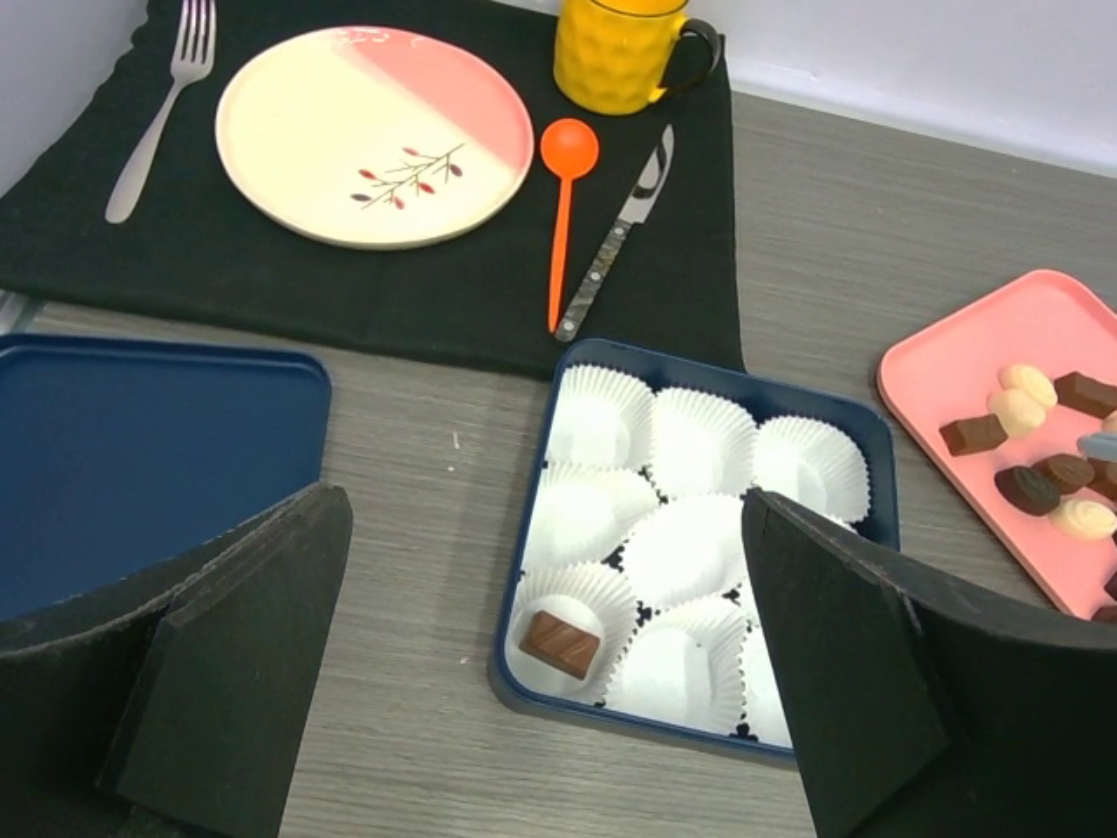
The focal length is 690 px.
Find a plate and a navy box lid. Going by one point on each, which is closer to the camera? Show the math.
Plate: pixel (370, 131), depth ≈ 46.3 cm
Navy box lid: pixel (142, 454), depth ≈ 35.0 cm
Comparison: 35.0 < 46.3
Closer: navy box lid
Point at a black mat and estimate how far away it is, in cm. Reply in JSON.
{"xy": [105, 262], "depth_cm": 39.0}
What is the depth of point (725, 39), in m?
0.57
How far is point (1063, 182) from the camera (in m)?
0.58
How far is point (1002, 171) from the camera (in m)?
0.57
